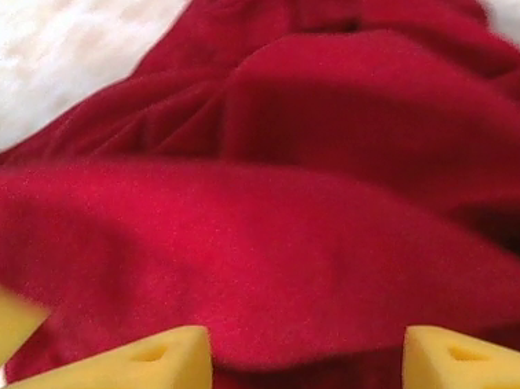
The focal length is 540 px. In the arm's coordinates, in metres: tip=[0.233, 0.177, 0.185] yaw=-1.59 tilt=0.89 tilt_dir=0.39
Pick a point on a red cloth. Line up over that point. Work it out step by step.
Red cloth: at (311, 198)
Going straight down, the gripper lands at: (474, 344)
Offset right in the picture ≈ -0.021 m
Offset up in the picture ≈ 0.041 m
Picture right, in the arm's axes = (cos(yaw), sin(yaw)) = (cos(-1.59), sin(-1.59)) = (-0.019, -1.000)
Picture up, in the arm's axes = (-sin(yaw), cos(yaw)) = (1.000, -0.019)
Move = offset right · picture right + offset up · picture up = -0.021 · (-0.019, -1.000) + 0.041 · (1.000, -0.019) = (0.041, 0.020) m
Goal = tip + move = (0.233, 0.177) + (0.041, 0.020) = (0.274, 0.197) m
Length of the move = √(0.041² + 0.020²) = 0.046 m
Lined up already (within 0.02 m)? 0.046 ≥ 0.02, so no
